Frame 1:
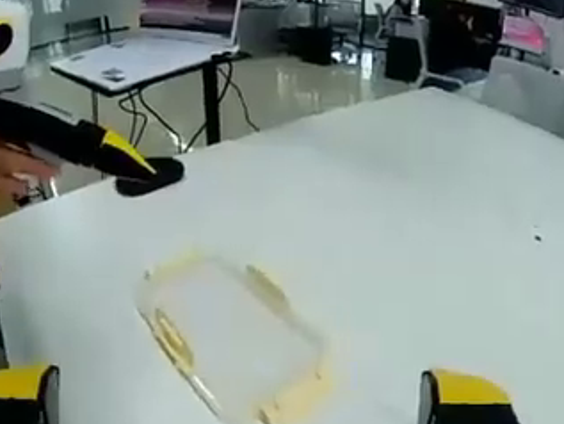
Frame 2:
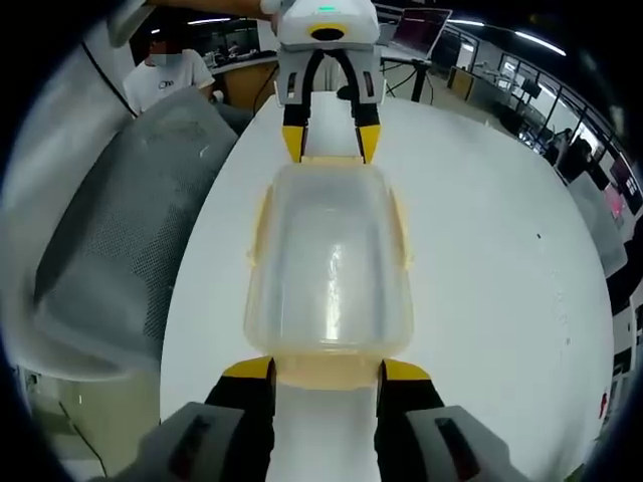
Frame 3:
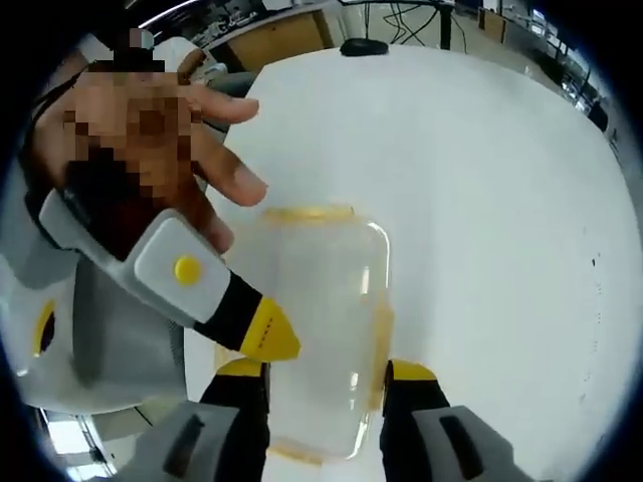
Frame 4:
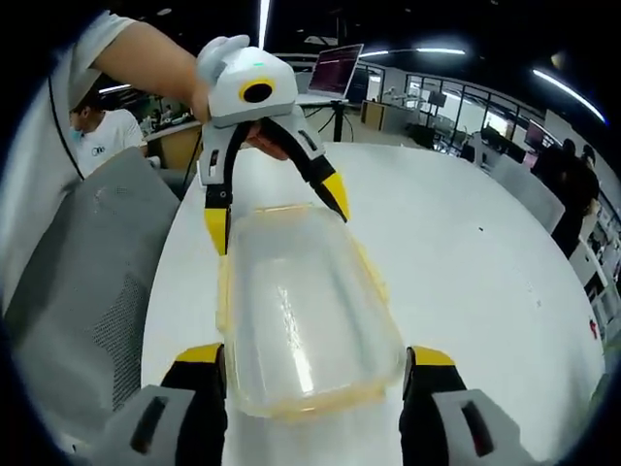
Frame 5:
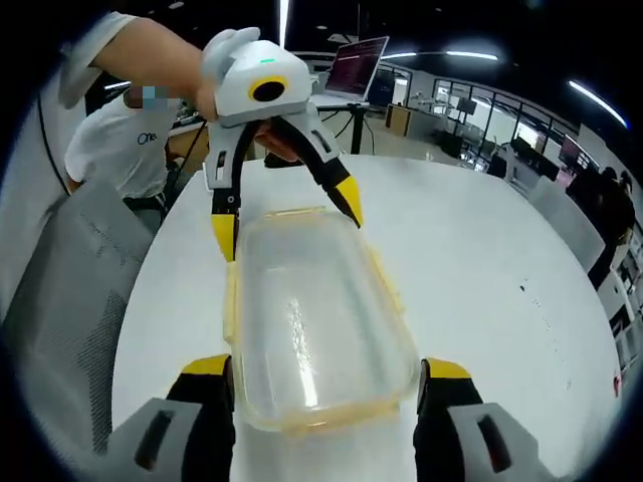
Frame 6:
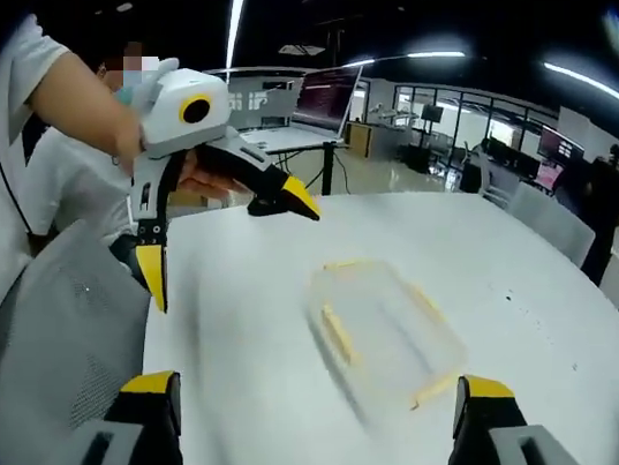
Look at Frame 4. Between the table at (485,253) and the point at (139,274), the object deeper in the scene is the table at (485,253).
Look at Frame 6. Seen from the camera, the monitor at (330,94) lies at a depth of 27.0 inches.
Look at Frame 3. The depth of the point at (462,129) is 7.7 inches.
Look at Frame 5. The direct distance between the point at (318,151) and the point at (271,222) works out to 3.3 inches.
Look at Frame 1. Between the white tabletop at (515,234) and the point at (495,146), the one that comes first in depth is the white tabletop at (515,234).
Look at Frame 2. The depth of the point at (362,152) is 7.5 inches.
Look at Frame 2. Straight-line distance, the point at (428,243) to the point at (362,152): 5.3 inches.
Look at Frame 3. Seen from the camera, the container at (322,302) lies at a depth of 7.7 inches.
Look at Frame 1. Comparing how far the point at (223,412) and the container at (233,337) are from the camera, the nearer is the point at (223,412).
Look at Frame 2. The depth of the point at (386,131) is 14.3 inches.
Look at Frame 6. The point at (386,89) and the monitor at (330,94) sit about 229.0 inches from each other.
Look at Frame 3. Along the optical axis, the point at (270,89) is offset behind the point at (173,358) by 3.1 inches.
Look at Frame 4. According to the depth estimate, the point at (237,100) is 5.1 inches from the camera.
